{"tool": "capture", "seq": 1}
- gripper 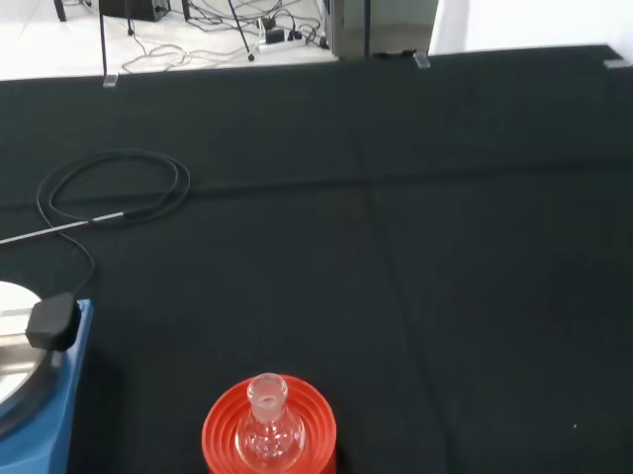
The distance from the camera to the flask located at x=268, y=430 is 41.6 centimeters.
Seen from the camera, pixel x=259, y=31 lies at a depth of 286.5 centimeters.
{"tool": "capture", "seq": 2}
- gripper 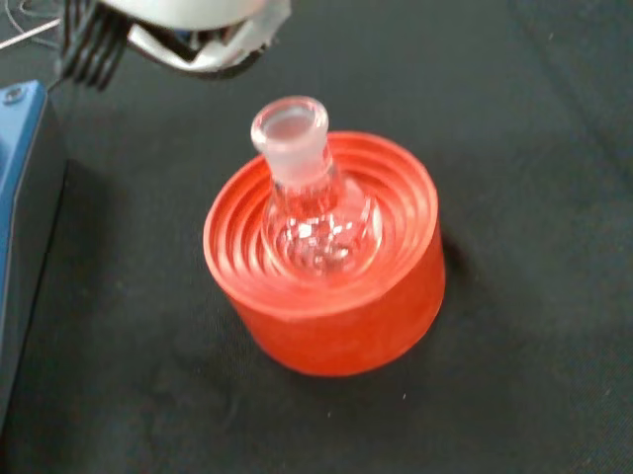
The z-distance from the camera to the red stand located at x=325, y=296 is 23.0 centimeters.
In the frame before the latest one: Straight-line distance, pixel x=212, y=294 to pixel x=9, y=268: 21.5 centimeters.
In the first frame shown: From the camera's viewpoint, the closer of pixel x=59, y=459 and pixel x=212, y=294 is pixel x=59, y=459.
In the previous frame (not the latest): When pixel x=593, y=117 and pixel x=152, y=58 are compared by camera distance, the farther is pixel x=152, y=58.
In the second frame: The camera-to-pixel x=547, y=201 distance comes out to 28.0 centimeters.
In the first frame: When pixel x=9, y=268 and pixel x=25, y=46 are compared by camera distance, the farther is pixel x=25, y=46.
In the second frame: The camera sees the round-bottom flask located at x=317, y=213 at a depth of 22.9 centimeters.
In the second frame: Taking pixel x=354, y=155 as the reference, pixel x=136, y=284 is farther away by 4.2 centimeters.
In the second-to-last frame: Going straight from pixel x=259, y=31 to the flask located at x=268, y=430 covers 270.1 centimeters.
